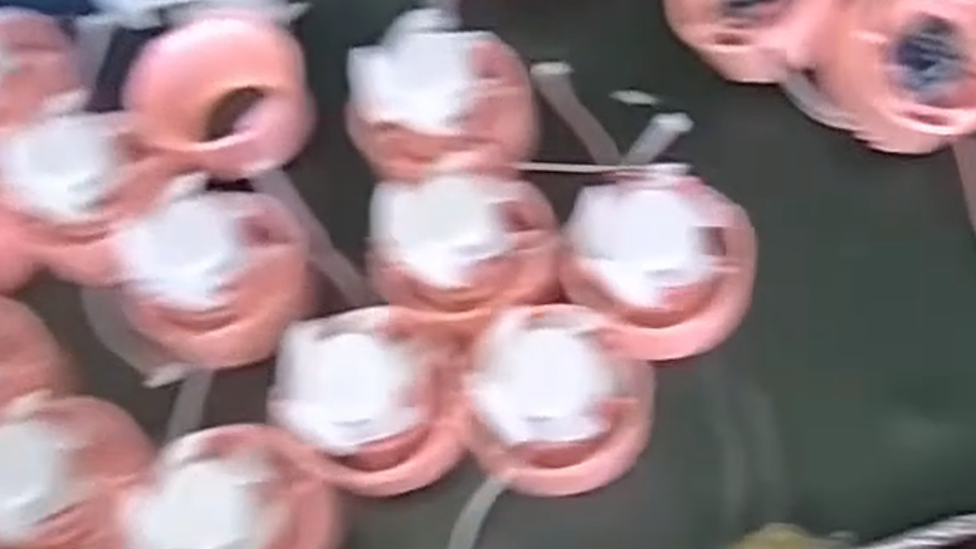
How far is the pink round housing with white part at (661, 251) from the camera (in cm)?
33.4
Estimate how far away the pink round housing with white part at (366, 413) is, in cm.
31.6
